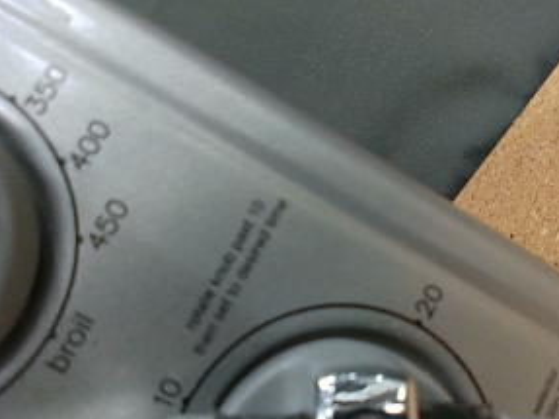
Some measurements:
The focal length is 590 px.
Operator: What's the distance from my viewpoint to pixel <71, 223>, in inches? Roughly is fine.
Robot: ~3 inches
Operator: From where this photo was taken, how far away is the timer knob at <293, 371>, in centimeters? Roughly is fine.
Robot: ~7 centimeters
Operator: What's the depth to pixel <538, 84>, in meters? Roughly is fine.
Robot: ~0.33 meters
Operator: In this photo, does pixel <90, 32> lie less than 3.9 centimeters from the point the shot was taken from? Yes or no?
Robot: no
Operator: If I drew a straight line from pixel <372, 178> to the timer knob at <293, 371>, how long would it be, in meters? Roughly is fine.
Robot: ~0.03 meters
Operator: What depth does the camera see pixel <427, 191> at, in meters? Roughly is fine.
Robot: ~0.08 meters
